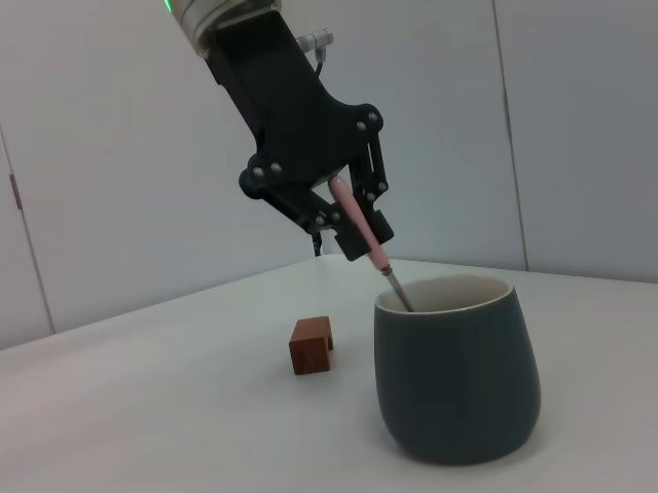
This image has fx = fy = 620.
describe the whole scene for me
A black robot gripper holds a thin tool with a pink handle, its metal end dipping into a dark grey-green cup with a pale inside. A small reddish-brown block sits on the white table to the left of the cup. Plain light grey panels stand behind the table.
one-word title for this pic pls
Dipping
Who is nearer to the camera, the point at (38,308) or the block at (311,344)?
the block at (311,344)
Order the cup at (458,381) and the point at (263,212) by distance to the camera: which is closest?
the cup at (458,381)
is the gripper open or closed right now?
It's closed around a thin pink-handled tool.
